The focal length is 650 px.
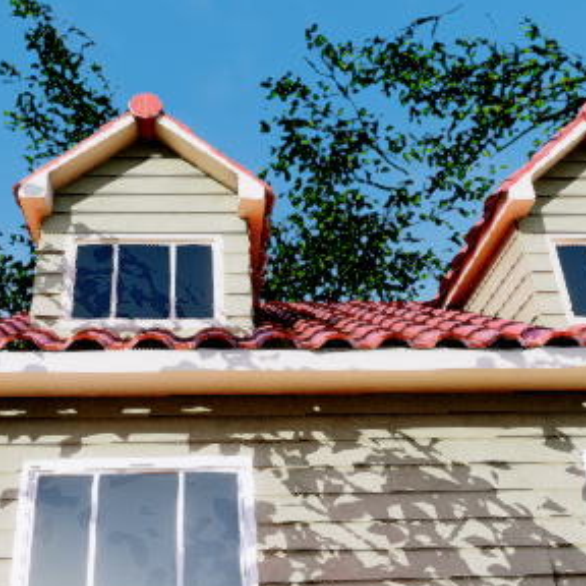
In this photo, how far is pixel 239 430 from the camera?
5.72m

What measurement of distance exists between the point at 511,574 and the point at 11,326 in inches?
209

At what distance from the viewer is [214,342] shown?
6193 mm

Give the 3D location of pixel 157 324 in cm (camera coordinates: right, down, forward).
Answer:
(-132, 33, 623)

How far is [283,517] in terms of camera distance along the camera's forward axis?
5.32 metres

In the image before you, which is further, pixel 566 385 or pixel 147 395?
pixel 566 385

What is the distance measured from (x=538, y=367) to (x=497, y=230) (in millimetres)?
2191

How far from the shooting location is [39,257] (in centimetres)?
650

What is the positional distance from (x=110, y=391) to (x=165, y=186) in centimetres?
250

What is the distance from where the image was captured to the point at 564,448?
6.01m

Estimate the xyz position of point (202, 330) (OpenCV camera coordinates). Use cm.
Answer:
(-85, 37, 601)

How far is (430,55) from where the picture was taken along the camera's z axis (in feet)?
51.8

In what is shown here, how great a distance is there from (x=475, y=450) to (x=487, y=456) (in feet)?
0.39

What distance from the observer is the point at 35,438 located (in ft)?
17.8

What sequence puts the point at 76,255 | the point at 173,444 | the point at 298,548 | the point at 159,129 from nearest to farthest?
the point at 298,548 → the point at 173,444 → the point at 76,255 → the point at 159,129

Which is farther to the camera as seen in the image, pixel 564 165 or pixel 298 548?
pixel 564 165

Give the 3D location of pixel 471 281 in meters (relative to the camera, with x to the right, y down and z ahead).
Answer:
(2.17, -0.07, 8.44)

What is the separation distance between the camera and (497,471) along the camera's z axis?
19.1 ft

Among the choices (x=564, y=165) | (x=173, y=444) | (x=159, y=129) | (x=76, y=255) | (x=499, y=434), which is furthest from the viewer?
(x=564, y=165)

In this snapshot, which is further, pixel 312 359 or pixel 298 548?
pixel 312 359

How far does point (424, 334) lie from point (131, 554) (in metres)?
3.30

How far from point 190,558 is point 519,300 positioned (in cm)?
439

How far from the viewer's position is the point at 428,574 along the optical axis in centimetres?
520
